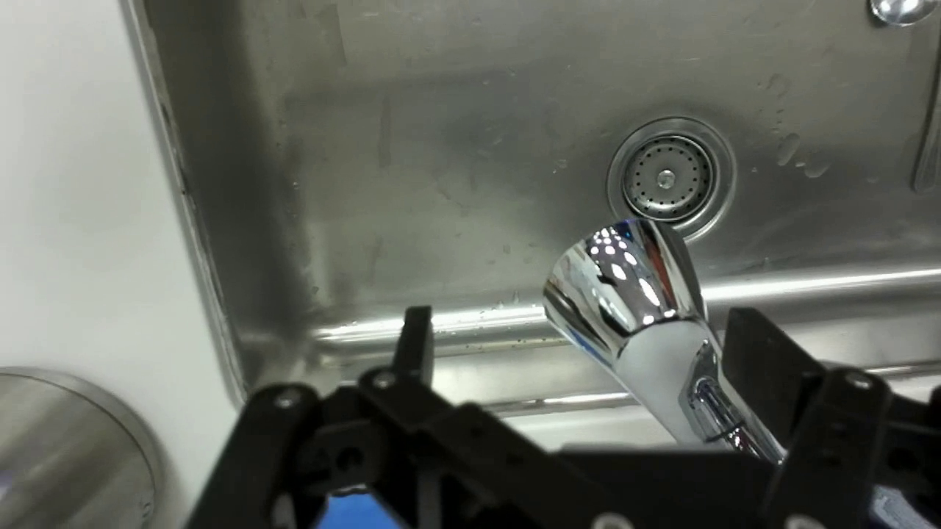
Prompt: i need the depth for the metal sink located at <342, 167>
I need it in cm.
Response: 47.8 cm.

